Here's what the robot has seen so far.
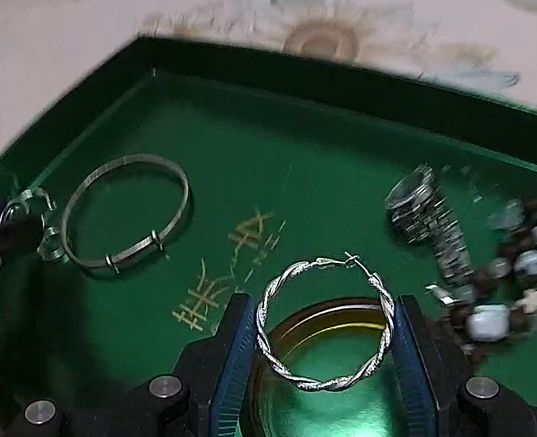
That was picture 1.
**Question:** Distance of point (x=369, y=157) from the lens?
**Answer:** roughly 203 mm

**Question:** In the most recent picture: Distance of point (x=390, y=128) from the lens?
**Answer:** roughly 211 mm

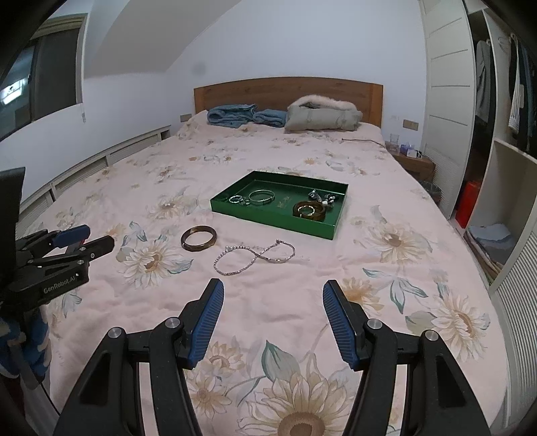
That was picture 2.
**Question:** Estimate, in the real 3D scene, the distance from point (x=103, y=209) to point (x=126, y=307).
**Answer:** roughly 489 mm

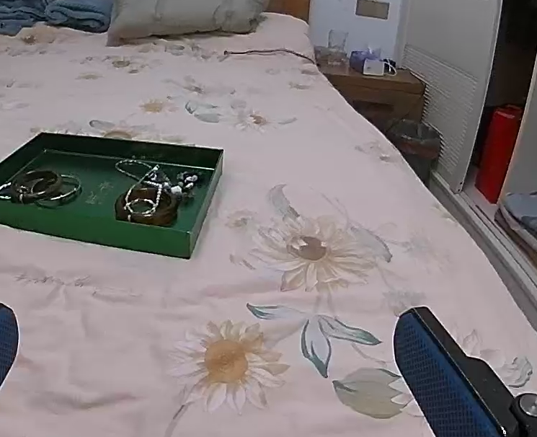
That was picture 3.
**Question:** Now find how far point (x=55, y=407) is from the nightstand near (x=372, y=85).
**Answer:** roughly 1696 mm

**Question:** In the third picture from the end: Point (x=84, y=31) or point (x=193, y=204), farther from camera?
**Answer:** point (x=84, y=31)

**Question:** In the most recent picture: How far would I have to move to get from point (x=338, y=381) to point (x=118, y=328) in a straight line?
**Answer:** roughly 190 mm

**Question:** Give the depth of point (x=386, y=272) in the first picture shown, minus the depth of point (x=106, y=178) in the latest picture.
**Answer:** -427 mm

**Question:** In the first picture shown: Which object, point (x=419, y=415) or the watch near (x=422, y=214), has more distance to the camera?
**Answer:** the watch near (x=422, y=214)

